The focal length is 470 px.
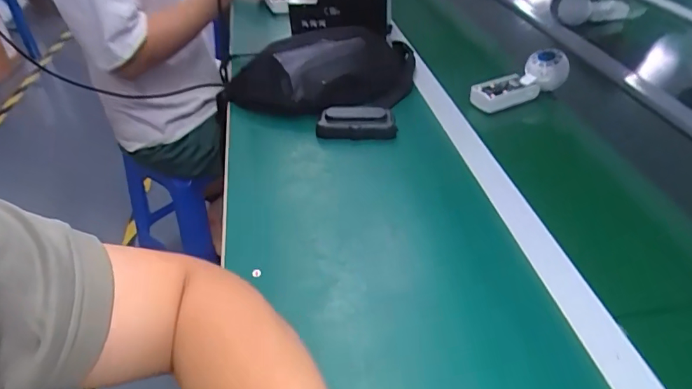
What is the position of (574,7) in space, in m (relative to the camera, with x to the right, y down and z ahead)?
(0.500, -0.408, 1.018)

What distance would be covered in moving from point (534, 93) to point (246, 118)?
448 millimetres

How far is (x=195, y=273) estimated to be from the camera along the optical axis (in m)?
0.33

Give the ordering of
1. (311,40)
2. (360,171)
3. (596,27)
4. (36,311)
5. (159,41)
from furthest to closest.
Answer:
(596,27) > (159,41) > (311,40) > (360,171) > (36,311)

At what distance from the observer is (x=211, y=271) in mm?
339

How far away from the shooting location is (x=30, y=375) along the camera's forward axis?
25.0 centimetres

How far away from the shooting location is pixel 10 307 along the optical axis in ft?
0.78

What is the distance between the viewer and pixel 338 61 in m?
0.72

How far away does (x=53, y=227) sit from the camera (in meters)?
0.28

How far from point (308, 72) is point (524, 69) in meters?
0.35

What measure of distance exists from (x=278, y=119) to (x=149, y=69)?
436 mm

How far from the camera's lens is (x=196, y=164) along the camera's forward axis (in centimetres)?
104.2

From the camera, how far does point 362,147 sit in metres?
0.65

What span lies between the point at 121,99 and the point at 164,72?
3.77 inches

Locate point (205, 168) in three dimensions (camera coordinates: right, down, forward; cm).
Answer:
(-30.6, -5.8, 103.9)

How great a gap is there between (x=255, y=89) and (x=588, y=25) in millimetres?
766

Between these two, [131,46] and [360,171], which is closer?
[360,171]

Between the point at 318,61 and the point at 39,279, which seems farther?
the point at 318,61

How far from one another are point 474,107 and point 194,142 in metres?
0.59

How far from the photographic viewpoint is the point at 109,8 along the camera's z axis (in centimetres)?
73.1

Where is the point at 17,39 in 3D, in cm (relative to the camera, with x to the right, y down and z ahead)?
(-144.8, -68.6, 212.0)

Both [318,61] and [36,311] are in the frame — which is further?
[318,61]

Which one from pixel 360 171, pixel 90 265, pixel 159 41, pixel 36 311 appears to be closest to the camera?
pixel 36 311
